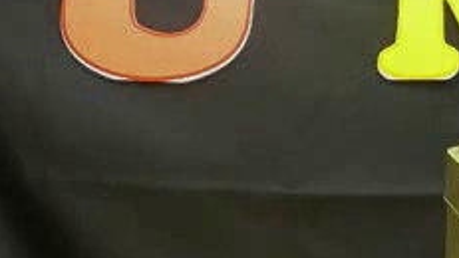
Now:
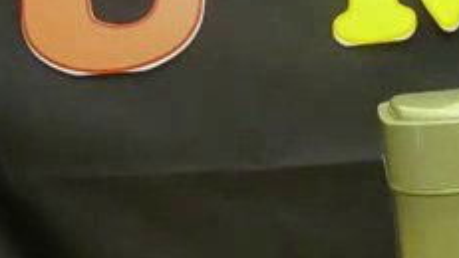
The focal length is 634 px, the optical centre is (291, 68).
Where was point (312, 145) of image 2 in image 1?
[345, 175]
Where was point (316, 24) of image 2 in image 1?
[361, 55]
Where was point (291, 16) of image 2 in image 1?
[336, 44]
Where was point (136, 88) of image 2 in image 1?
[171, 99]
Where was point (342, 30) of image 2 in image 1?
[386, 64]
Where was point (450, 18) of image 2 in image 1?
out of view
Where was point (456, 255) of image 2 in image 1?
out of view
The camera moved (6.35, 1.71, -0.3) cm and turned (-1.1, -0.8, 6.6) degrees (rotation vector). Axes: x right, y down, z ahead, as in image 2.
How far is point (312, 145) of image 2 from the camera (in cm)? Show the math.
Same point in image 1: (345, 175)
Lens distortion: too large to triangulate
Estimated depth ≈ 79.6 cm
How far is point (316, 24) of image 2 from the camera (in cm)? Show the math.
Same point in image 1: (361, 55)
Lens distortion: too large to triangulate
Estimated depth ≈ 82.1 cm
